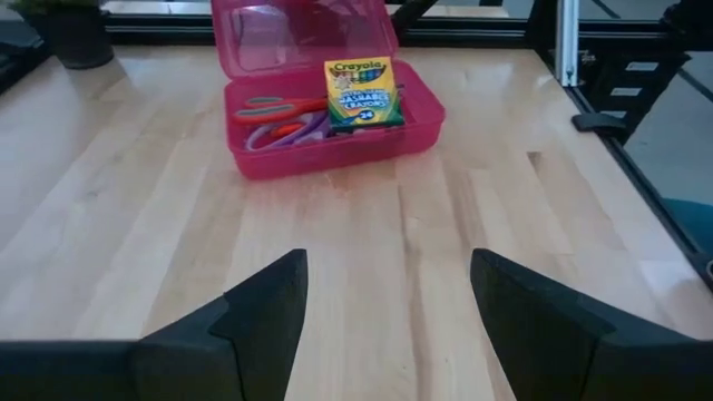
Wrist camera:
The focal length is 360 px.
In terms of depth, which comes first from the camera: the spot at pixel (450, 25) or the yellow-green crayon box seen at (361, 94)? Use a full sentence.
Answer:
For the spot at pixel (450, 25) versus the yellow-green crayon box seen at (361, 94), closer to the camera is the yellow-green crayon box seen at (361, 94).
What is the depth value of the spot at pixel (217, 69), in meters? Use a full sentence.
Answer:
The spot at pixel (217, 69) appears at a camera distance of 0.498 m.
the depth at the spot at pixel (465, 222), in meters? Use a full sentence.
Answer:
Along the camera's viewing axis, the spot at pixel (465, 222) is 0.314 m out.
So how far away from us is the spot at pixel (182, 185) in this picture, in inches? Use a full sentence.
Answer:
The spot at pixel (182, 185) is at a depth of 13.5 in.
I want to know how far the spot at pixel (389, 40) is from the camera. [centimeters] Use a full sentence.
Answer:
The spot at pixel (389, 40) sits 44.9 cm from the camera.
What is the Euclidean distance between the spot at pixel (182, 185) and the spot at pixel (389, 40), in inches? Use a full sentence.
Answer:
The straight-line distance between the spot at pixel (182, 185) and the spot at pixel (389, 40) is 11.7 in.
